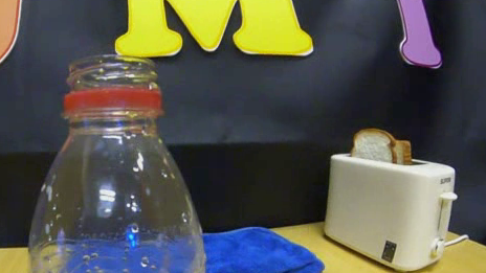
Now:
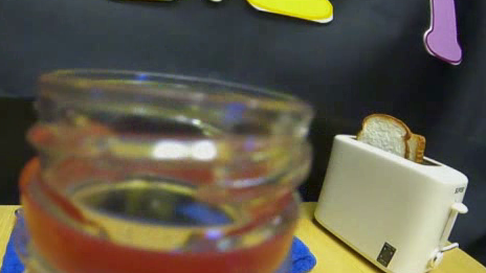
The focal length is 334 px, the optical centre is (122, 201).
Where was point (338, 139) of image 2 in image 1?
[334, 159]
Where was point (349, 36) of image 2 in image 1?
[330, 62]
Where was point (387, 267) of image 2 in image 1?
[391, 262]
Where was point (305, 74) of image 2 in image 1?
[296, 105]
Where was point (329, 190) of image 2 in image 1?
[333, 206]
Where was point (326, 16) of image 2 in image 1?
[307, 48]
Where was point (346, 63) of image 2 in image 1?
[333, 88]
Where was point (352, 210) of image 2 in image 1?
[354, 219]
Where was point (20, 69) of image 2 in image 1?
[53, 125]
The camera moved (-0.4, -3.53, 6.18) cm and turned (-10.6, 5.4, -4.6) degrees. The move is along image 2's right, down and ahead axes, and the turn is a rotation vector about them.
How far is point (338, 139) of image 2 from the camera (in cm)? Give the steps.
Same point in image 1: (334, 159)
Lens distortion: too large to triangulate
Depth: about 39.7 cm
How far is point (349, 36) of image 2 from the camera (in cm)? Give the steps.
Same point in image 1: (330, 62)
Lens distortion: too large to triangulate
Depth: about 36.4 cm
